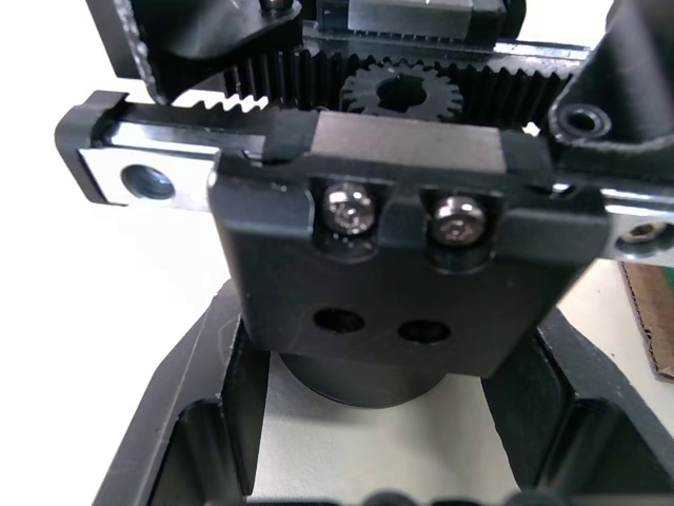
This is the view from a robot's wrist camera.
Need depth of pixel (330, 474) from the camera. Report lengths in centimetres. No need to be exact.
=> Approximately 8 centimetres
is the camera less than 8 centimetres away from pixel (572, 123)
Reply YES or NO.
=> YES
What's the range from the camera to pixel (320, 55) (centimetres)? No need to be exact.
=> Approximately 6 centimetres
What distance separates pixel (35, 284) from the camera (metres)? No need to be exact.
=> Approximately 0.10 metres
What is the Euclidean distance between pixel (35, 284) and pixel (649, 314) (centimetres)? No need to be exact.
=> Approximately 16 centimetres
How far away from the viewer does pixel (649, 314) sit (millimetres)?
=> Approximately 108 millimetres
